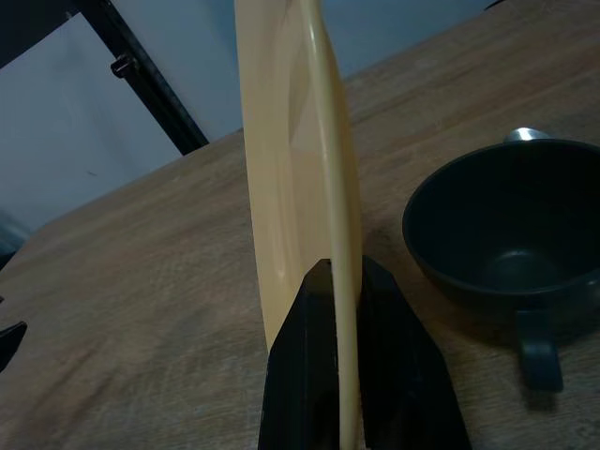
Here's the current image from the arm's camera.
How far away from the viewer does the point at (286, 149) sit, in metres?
0.187 metres
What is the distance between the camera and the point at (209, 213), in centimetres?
44.4 centimetres
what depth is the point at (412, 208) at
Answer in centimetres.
19.9 centimetres
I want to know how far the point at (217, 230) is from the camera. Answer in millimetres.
403 millimetres
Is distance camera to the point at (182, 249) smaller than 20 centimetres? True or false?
False
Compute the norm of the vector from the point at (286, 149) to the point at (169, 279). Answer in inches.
9.5 inches
